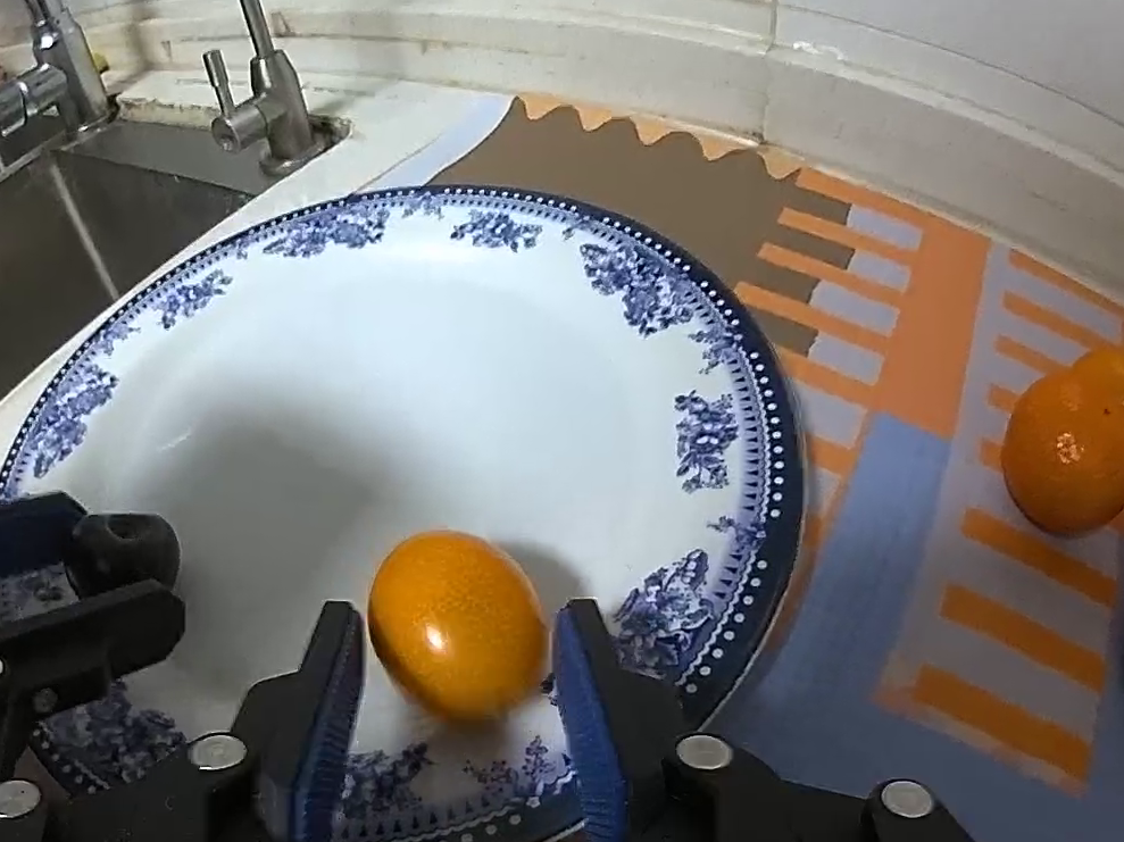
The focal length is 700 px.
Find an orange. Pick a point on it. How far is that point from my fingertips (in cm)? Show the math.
Where the fingertips would meet: pixel (464, 625), depth ≈ 12.9 cm
Orange: pixel (457, 623), depth ≈ 11.6 cm
Forward = object depth - fingertip depth = 11.6 - 12.9 = -1.3 cm
Right of the fingertips ≈ -0.1 cm
Down from the fingertips ≈ -0.4 cm
Total distance = √(forward² + right² + down²) = √((-1.3)² + (-0.1)² + (-0.4)²) = 1.4 cm
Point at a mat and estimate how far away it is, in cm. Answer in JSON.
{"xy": [904, 515], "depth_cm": 14.4}
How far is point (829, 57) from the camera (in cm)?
22.6
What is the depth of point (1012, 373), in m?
0.164
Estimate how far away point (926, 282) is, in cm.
19.3
